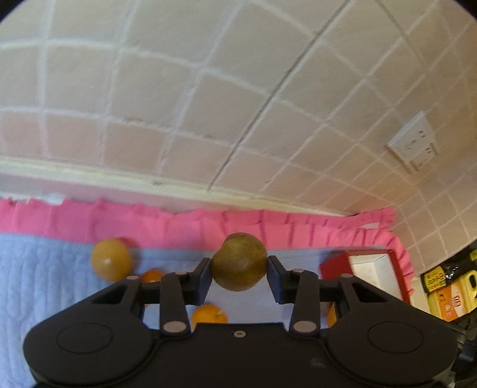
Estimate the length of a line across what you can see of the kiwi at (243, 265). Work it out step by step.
Physical size ≈ 3.2 cm
Endpoints: (220, 248), (261, 278)
Apparent size = √((261 - 220)² + (278 - 248)²) = 51 px
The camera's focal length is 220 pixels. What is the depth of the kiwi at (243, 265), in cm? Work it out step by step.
Distance from the camera = focal length × physical size / apparent size = 220 × 3.2 / 51 = 13.8 cm
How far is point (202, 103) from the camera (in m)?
0.189
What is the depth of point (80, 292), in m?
0.169
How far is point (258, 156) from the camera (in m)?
0.264
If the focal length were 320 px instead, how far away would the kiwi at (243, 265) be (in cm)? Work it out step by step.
Distance from the camera = focal length × physical size / apparent size = 320 × 3.2 / 51 = 20.1 cm
